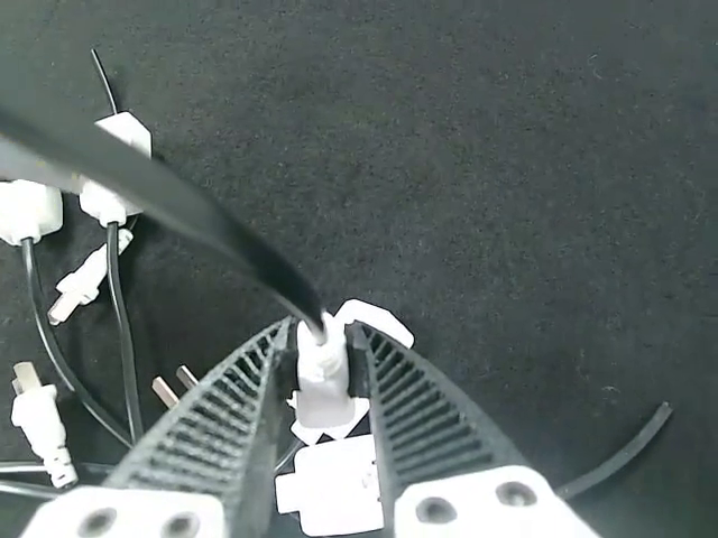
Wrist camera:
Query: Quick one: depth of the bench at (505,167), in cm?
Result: 25
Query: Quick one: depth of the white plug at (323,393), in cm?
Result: 12
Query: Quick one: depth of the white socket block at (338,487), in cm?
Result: 18
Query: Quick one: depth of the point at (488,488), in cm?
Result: 8
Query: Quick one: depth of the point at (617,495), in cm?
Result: 18
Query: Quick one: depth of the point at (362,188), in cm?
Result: 25
